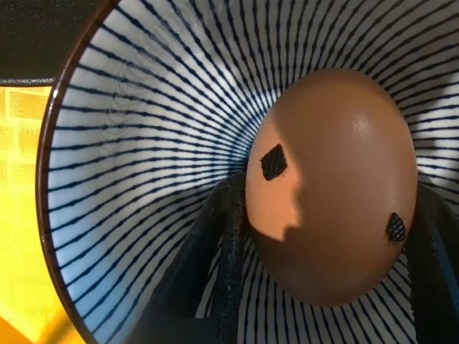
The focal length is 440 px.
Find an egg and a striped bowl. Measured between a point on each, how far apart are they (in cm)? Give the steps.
Egg: pixel (331, 186), depth ≈ 8.8 cm
Striped bowl: pixel (132, 173), depth ≈ 10.6 cm
Gap in the image plane ≈ 4.6 cm
Depth gap = 10.6 − 8.8 = 1.8 cm
Distance = √(gap in the image plane² + depth gap²) = √(4.6² + 1.8²) = 4.9 cm
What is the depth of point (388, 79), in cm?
12.2
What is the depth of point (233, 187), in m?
0.114
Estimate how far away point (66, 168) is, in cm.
8.7
